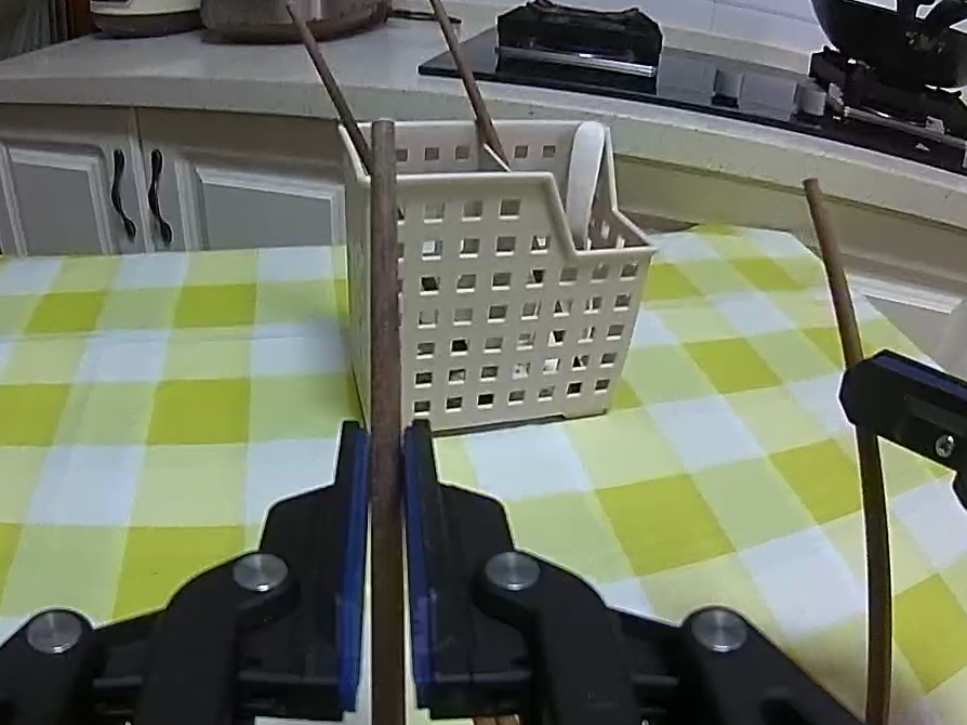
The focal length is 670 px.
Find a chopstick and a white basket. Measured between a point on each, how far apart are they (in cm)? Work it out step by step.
Chopstick: at (446, 24), depth ≈ 34.0 cm
White basket: at (518, 326), depth ≈ 32.1 cm
Offset in the image plane ≈ 16.3 cm
Depth offset = 34.0 - 32.1 = 1.9 cm
Total distance = sqrt(offset in the image plane^2 + depth offset^2) = sqrt(16.3^2 + 1.9^2) = 16.4 cm
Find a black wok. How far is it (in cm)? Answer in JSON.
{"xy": [909, 48], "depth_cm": 60.2}
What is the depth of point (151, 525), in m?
0.290
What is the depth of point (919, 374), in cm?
13.5
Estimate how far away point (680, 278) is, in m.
0.512
